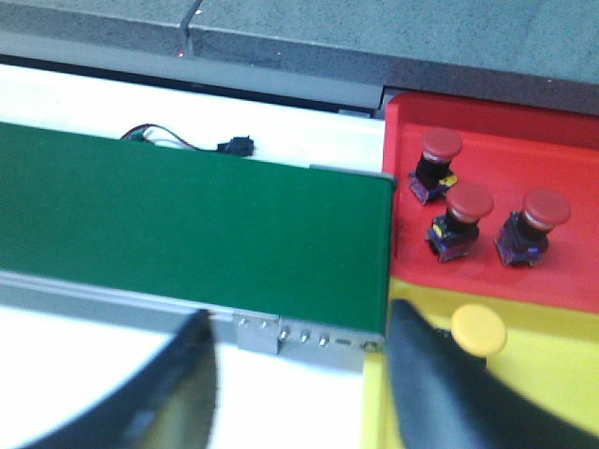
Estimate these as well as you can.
Q1. After a vertical cut through the gripper's center, which piece, right or left, should I keep to hold on to the red button at (471, 203)?
A1. Right.

Q2. If the yellow tray at (547, 360) were pushed a little toward the right edge of the frame, would it get farther from the centre?
A2. Yes.

Q3. In a sideways sweep starting at the far right edge of the camera view, does the gripper line up with the yellow button at (477, 327) before or after its current spot?
A3. Before.

Q4. Scanning the photo from top to bottom, do you reach the yellow button at (477, 327) before the red button at (471, 203)?
A4. No.

Q5. To spot the yellow button at (477, 327) near the end of an edge-to-edge sweep of the photo, should the sweep begin at the right or left edge?
A5. Left.

